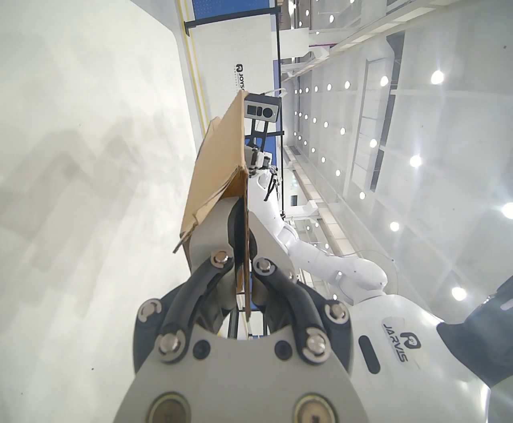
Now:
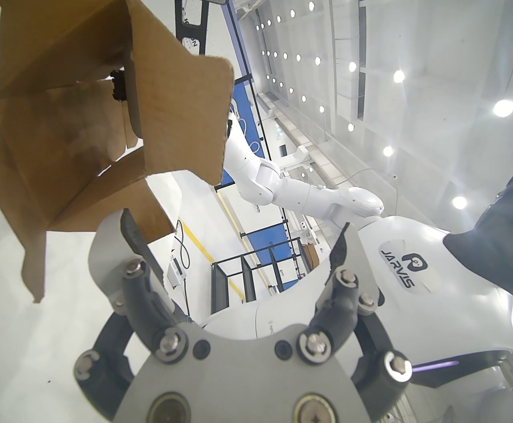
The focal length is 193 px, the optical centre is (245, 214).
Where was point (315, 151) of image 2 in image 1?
[324, 208]
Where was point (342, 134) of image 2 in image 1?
[353, 200]
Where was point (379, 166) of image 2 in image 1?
[384, 238]
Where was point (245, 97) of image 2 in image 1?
[274, 147]
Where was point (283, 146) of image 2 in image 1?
[295, 197]
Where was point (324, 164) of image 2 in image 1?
[330, 223]
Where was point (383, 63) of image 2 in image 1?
[402, 147]
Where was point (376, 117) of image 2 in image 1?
[388, 192]
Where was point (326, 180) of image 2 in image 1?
[329, 238]
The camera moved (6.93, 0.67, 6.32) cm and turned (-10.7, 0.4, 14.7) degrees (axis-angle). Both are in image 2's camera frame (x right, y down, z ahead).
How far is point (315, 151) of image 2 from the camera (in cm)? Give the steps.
Match in image 1: (324, 208)
Lens distortion: small
Corrected for the turn = (324, 208) rotated by (10.7, -0.4, -14.7) degrees = (316, 151)
Shift in x = 316 − 315 = 1 px, too small to triangulate
Depth by eye ≈ 608.4 cm
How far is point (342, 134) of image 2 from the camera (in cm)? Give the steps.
Match in image 1: (353, 200)
Lens distortion: small
Corrected for the turn = (353, 200) rotated by (10.7, -0.4, -14.7) degrees = (344, 135)
Shift in x = 344 − 342 = 2 px, too small to triangulate
Depth by eye ≈ 521.7 cm
